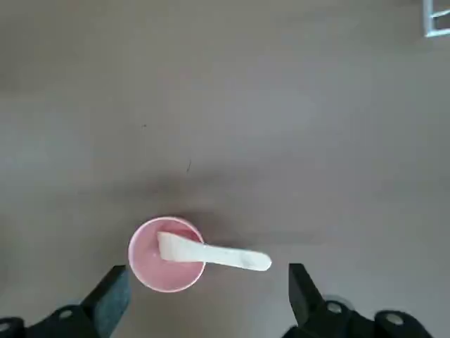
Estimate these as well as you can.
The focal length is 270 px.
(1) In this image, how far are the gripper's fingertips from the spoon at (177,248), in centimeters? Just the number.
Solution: 30.6
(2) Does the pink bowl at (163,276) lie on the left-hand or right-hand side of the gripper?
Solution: left
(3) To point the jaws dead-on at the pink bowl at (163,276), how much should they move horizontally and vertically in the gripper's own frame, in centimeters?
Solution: left by 9.4, then down by 15.0
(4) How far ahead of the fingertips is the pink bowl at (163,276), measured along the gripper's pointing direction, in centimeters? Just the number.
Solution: 27.0
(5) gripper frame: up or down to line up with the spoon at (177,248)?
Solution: down
